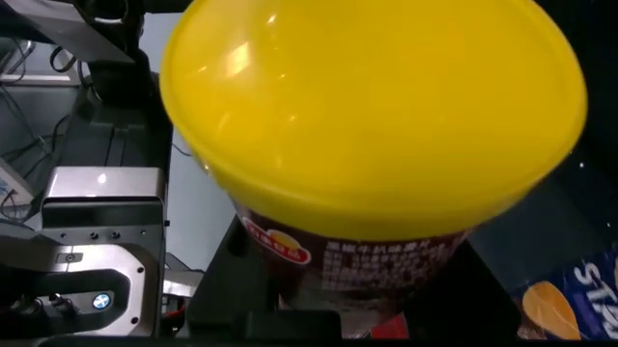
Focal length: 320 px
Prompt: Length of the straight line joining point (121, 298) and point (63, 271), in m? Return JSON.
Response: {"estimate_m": 0.075}

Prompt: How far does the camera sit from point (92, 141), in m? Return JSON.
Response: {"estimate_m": 0.473}

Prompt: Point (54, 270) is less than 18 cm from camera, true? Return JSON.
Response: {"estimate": false}

